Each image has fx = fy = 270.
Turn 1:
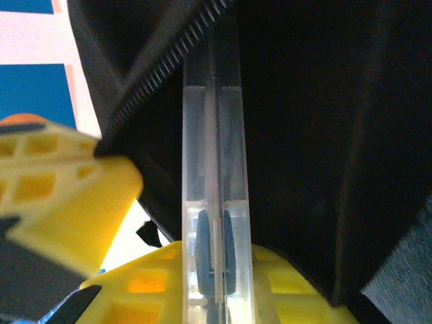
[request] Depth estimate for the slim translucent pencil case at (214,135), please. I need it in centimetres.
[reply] 7.6
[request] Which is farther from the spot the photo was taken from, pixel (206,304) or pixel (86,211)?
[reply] pixel (86,211)
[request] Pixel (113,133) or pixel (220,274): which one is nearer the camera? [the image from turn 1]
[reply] pixel (220,274)
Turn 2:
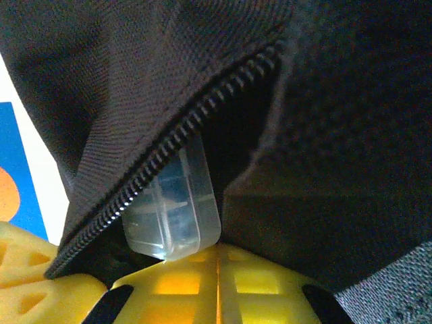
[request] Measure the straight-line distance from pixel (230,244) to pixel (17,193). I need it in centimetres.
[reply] 66.4
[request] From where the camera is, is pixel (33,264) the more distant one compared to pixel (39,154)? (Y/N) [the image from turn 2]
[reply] N.
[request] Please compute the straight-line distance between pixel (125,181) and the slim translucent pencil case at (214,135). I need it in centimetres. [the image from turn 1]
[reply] 3.9
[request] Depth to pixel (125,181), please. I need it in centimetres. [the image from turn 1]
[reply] 9.3
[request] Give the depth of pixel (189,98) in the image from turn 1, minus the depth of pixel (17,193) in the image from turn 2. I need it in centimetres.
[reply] -50.4
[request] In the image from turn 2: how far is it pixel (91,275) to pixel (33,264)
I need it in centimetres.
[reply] 1.7
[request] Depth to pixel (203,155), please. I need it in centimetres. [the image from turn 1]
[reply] 7.4
